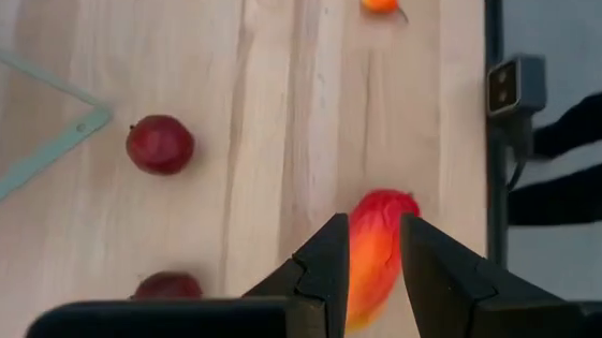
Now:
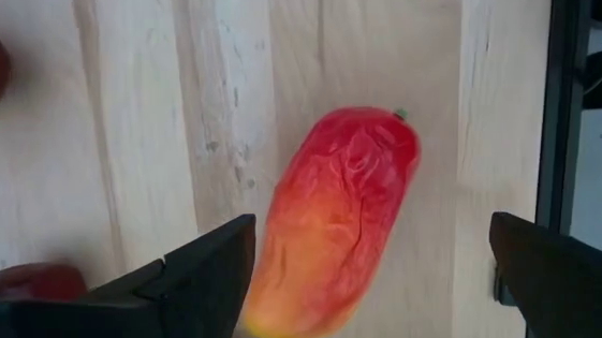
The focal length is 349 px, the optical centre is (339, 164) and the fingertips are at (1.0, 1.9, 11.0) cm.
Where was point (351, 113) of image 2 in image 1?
[385, 191]
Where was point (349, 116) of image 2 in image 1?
[384, 192]
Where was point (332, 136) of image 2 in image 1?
[377, 201]
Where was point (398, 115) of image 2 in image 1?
[409, 195]
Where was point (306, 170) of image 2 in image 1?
[363, 217]
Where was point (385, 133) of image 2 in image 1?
[404, 203]
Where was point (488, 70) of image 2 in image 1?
[455, 177]
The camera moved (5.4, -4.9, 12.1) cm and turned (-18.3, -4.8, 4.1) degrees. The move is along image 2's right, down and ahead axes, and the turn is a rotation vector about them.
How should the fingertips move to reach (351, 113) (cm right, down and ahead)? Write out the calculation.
In image 1: (385, 191)
Lens distortion: small
Without the rotation = (385, 191) rotated by (18.3, 4.8, -4.1) degrees = (415, 73)
Parallax in x = 415 − 351 = 64 px
Pixels from centre = 415 − 339 = 76 px
Depth = (focal length × move right − pixels from centre × move ahead) ÷ parallax = (349 × 5.4 − 76 × 12.1) ÷ 64 = (1884.6 − 919.6) ÷ 64 = 965 ÷ 64 = 15.1 cm
Right of the camera = (x − centre x) × depth ÷ focal length = (351 − 339) × 15.1 ÷ 349 = 0.5 cm
Down from the camera = (y − centre y) × depth ÷ focal length = (113 − 164) × 15.1 ÷ 349 = -2.2 cm
Offset = (right, down, depth) − fingertips = (0.5, -2.2, 15.1) − (1.0, 1.9, 11.0) = (-0.5, -4.1, 4.1) cm
If I closed now, would that point be between the fingertips? no
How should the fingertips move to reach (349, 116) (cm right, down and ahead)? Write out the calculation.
In image 1: (384, 192)
Lens distortion: small
Without the rotation = (384, 192) rotated by (18.3, 4.8, -4.1) degrees = (414, 74)
Parallax in x = 414 − 349 = 65 px
Pixels from centre = 414 − 339 = 75 px
Depth = (focal length × move right − pixels from centre × move ahead) ÷ parallax = (349 × 5.4 − 75 × 12.1) ÷ 65 = (1884.6 − 907.5) ÷ 65 = 977.1 ÷ 65 = 15.0 cm
Right of the camera = (x − centre x) × depth ÷ focal length = (349 − 339) × 15.0 ÷ 349 = 0.4 cm
Down from the camera = (y − centre y) × depth ÷ focal length = (116 − 164) × 15.0 ÷ 349 = -2.1 cm
Offset = (right, down, depth) − fingertips = (0.4, -2.1, 15.0) − (1.0, 1.9, 11.0) = (-0.6, -4.0, 4.0) cm
If I closed now, would that point be between the fingertips? no
